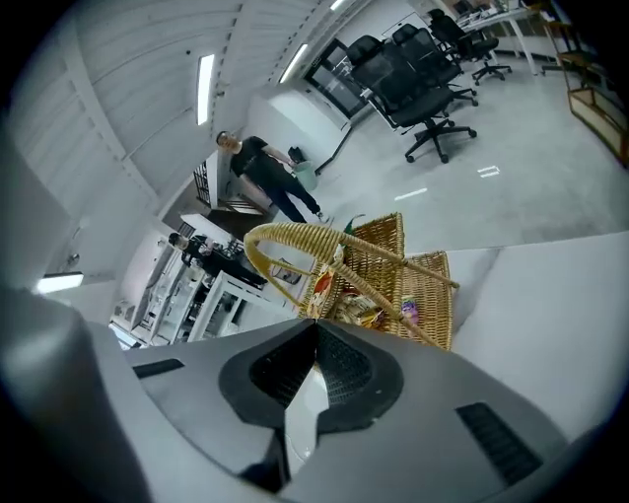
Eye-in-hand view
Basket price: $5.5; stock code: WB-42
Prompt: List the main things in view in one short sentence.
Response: There are wicker baskets, black office chairs, desks, ceiling lights and two people.

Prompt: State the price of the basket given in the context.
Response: $5.5

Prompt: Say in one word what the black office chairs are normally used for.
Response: Sitting

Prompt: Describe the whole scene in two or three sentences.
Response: A gripper points toward a wicker basket holding a few colourful items on a pale surface. Behind it is a bright, white-walled office with black swivel chairs and a smooth grey floor. Two people in dark clothes are in the background, and the view is tilted and curved by a wide-angle lens.

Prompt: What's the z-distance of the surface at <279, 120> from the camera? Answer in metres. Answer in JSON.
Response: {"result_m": 3.02}

